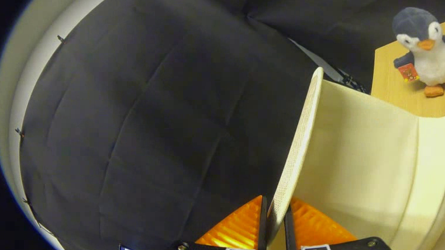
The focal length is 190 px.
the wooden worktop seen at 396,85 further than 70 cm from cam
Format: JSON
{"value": false}

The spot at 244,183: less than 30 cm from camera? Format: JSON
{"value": false}

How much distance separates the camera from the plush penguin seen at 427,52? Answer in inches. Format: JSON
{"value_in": 7}

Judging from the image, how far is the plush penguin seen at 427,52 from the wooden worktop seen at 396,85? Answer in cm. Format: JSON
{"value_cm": 24}

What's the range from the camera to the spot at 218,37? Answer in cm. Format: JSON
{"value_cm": 74}

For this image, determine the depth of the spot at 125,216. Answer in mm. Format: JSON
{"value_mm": 574}

